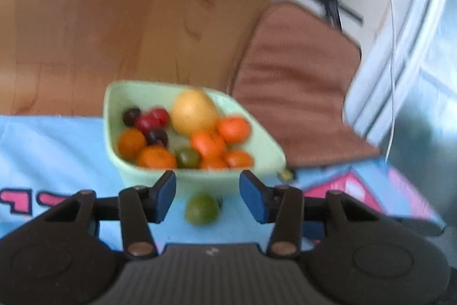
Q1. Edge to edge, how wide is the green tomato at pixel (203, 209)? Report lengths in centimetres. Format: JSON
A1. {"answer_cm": 2.9}

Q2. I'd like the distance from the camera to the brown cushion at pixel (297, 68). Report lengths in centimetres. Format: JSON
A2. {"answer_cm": 42.7}

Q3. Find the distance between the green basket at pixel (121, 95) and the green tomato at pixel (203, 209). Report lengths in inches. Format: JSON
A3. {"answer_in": 6.8}

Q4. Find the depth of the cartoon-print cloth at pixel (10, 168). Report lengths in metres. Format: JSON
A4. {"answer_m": 0.164}

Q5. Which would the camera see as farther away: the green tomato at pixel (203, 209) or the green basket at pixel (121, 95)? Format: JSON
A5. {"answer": "green basket"}

